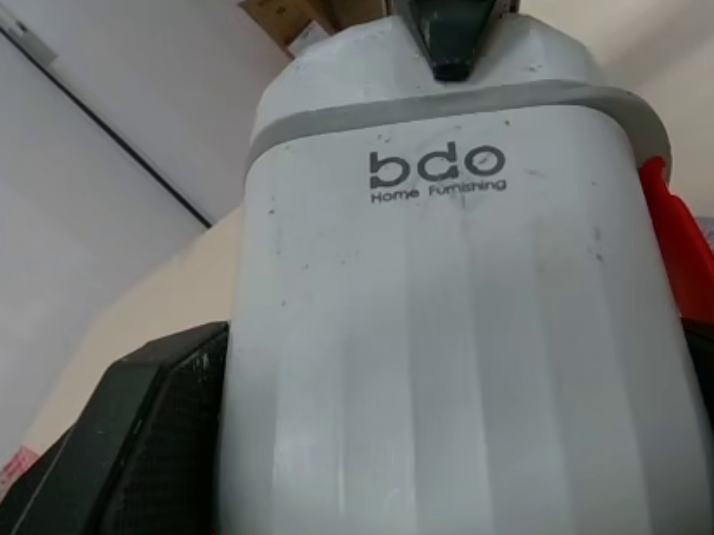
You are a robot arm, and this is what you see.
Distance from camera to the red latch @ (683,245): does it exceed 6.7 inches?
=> no
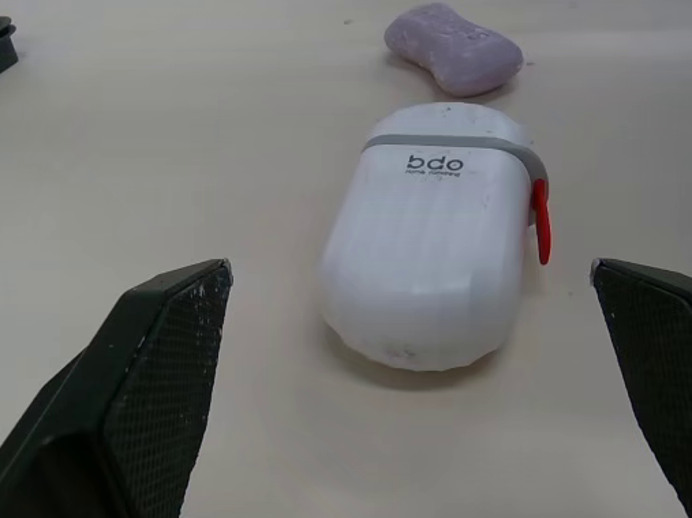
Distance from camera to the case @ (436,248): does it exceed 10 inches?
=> no
